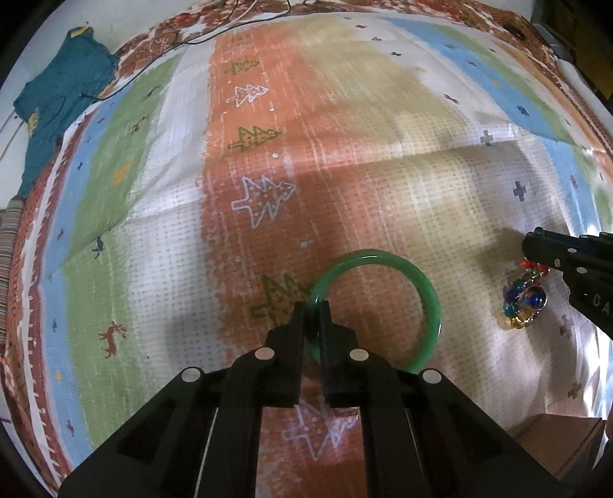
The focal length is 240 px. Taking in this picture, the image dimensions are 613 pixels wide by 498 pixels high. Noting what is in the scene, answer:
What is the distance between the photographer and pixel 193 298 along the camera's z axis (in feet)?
0.390

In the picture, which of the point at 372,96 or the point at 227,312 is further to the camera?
the point at 372,96

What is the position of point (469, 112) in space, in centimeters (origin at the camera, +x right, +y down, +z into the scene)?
(14.8, -13.0, 15.3)

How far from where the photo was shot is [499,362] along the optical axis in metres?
0.095

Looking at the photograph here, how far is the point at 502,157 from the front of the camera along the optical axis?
134 millimetres

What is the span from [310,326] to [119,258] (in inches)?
5.71

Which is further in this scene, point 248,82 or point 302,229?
point 248,82

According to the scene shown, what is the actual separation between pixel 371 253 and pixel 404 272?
0.021m

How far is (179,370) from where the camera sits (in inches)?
4.13

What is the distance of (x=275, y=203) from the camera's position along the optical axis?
13.7 centimetres

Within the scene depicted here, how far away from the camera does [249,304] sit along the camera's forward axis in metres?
0.118

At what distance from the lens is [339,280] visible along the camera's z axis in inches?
4.77

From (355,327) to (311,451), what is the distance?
71 millimetres

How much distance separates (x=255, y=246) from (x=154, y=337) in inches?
3.35

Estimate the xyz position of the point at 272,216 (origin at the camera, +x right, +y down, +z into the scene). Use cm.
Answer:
(-2.2, -2.1, 13.5)

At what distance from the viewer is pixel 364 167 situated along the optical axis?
140 mm

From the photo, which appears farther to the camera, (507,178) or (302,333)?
(507,178)

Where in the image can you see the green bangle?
[429,295]
